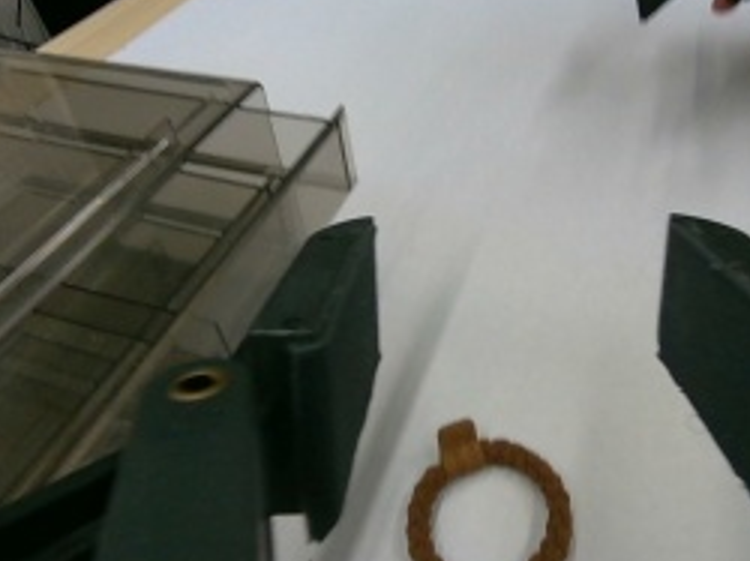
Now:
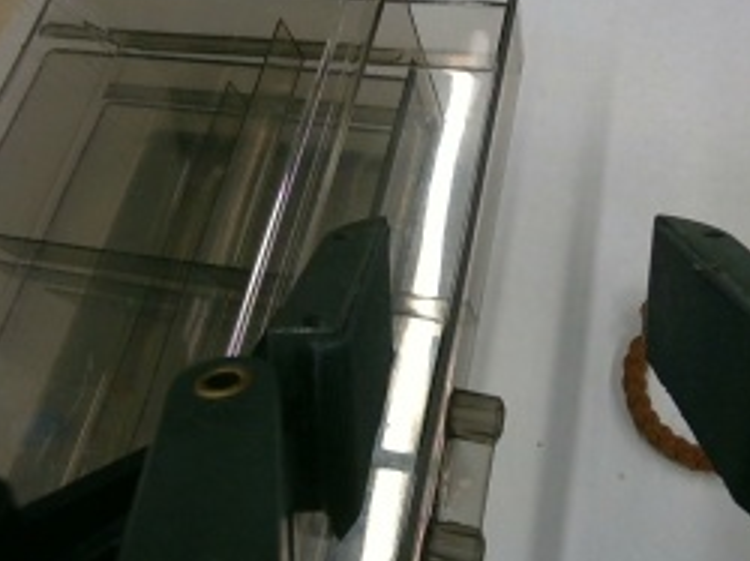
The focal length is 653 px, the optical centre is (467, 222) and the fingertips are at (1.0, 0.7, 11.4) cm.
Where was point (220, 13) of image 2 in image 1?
[122, 110]
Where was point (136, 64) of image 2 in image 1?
[46, 150]
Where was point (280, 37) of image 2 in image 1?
[155, 135]
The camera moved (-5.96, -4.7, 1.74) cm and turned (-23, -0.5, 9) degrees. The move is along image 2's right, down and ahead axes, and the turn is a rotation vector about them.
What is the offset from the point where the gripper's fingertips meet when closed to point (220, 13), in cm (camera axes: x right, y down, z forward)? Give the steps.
Match in image 1: (122, 110)
Lens distortion: small
With the camera's turn undone = (122, 110) rotated by (23, 0.5, -9) degrees = (41, -126)
Parallax in x = 41 - 220 = -179 px
Pixels from centre = 41 - 467 = -426 px
Depth = (focal length · move right - pixels from centre · move ahead) / parallax = (653 · (-5.96) - (-426) · 1.74) / (-179) = (-3891.88 - (-741.24)) / (-179) = -3150.64 / (-179) = 17.6 cm
Right of the camera = (x - centre x) · depth / focal length = (220 - 467) · 17.6 / 653 = -6.7 cm
Down from the camera = (y - centre y) · depth / focal length = (13 - 222) · 17.6 / 653 = -5.6 cm
Offset = (right, down, depth) - fingertips = (-6.7, -5.6, 17.6) - (1.0, 0.7, 11.4) = (-7.7, -6.3, 6.2) cm
If I closed now, would that point be between the fingertips? no
